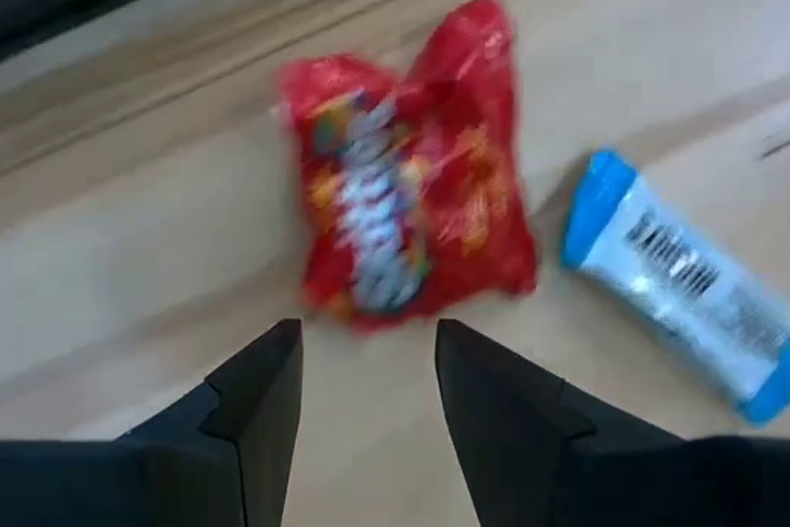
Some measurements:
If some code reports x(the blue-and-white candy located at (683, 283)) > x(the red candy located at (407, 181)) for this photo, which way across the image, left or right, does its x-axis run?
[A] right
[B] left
[A]
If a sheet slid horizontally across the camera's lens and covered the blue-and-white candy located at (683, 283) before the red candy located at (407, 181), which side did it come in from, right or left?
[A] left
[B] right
[B]
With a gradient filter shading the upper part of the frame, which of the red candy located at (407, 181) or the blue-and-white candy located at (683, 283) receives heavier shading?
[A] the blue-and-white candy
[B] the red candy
[B]
